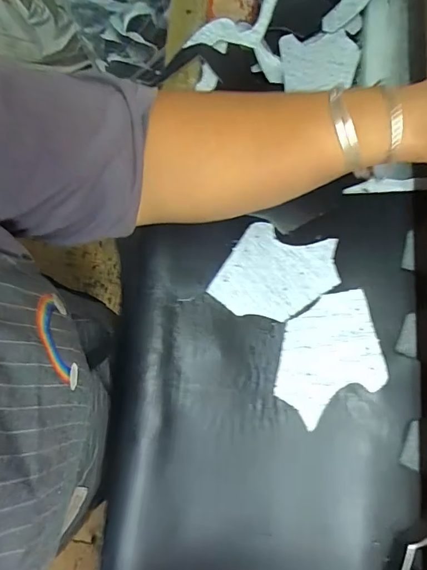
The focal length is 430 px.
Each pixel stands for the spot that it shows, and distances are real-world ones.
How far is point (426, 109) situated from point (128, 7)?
31.97 inches

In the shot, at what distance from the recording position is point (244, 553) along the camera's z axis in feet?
1.318

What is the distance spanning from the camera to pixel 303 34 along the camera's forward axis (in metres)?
0.541

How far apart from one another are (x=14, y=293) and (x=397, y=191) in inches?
16.04

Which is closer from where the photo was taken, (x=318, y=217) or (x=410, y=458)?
(x=410, y=458)

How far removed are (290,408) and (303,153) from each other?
0.253 m

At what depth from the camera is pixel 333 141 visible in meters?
0.281

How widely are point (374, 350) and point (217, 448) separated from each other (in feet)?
0.596

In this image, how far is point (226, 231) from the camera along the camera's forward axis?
17.76 inches

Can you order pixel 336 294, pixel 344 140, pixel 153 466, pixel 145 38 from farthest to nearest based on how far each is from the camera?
1. pixel 145 38
2. pixel 336 294
3. pixel 153 466
4. pixel 344 140

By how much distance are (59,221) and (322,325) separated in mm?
278

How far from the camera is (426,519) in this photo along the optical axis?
15.78 inches

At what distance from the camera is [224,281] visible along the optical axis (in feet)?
1.446

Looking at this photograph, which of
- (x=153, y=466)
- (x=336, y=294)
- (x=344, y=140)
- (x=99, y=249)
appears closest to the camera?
(x=344, y=140)

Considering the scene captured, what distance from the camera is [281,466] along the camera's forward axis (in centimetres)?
41.4

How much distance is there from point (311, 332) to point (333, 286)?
0.055 metres

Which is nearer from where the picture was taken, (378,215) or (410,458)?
(410,458)

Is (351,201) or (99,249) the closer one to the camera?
(351,201)

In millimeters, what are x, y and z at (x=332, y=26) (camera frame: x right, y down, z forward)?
(151, -329, 551)

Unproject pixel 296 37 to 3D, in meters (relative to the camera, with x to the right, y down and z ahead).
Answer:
(0.103, -0.307, 0.537)

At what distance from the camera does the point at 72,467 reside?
11.25 inches

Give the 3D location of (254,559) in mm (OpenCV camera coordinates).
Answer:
(38, 254, 401)

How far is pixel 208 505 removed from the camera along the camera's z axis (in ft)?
1.325
